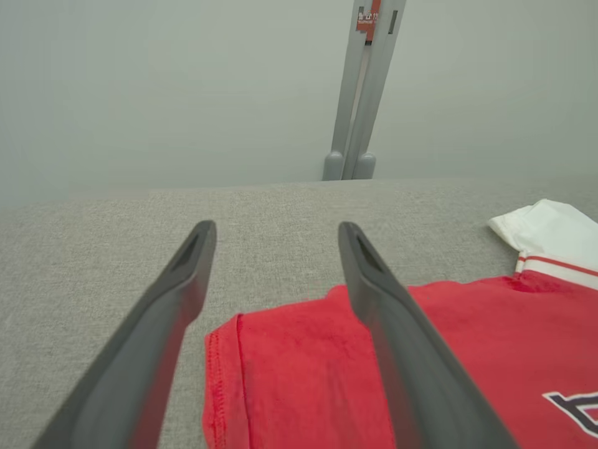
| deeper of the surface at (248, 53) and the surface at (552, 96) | The surface at (552, 96) |
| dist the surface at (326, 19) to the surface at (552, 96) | 19 inches |
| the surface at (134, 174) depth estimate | 24 inches |
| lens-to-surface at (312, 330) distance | 8 inches |
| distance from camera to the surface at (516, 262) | 11 inches |
